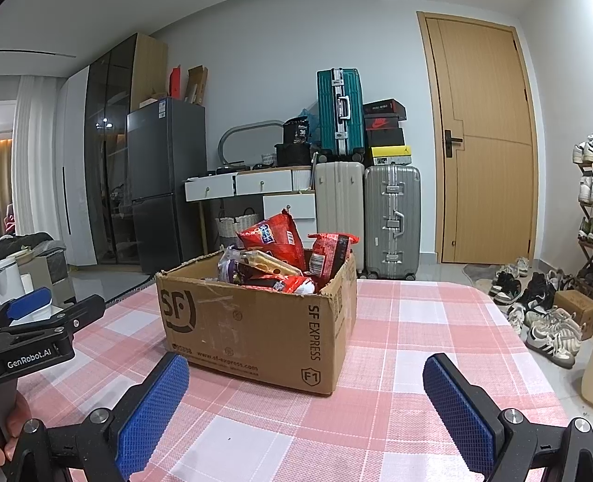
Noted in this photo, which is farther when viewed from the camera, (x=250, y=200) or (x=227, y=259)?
(x=250, y=200)

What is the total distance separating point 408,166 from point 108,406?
196.7 centimetres

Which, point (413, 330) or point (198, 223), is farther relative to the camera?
point (198, 223)

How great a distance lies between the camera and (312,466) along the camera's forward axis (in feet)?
0.566

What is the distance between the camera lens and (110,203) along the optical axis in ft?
8.712

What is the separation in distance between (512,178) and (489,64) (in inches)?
43.53

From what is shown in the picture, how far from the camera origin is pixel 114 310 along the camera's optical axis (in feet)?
1.614

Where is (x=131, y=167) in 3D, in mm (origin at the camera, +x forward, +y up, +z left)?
(2369, 751, 1577)

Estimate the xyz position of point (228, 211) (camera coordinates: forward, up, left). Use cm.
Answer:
(234.6, 25.2, 56.3)

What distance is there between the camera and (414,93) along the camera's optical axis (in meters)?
2.055

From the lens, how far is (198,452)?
0.184m

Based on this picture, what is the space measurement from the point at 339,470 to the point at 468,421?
0.166 m

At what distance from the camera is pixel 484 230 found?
2.137 meters

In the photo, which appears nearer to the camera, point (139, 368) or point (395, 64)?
point (139, 368)

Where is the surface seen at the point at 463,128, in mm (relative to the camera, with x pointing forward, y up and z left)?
(2010, 1005, -1397)

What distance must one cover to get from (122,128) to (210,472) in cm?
314.5

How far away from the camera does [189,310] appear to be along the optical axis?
29.6cm

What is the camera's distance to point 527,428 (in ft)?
0.146

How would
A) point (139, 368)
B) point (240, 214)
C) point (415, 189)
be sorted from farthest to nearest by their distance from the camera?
point (240, 214) → point (415, 189) → point (139, 368)

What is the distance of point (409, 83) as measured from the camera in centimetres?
204.8

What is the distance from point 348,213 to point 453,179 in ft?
3.469

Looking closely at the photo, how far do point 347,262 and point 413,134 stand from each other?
222.5 centimetres

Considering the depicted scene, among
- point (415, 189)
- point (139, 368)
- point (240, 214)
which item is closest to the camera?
point (139, 368)
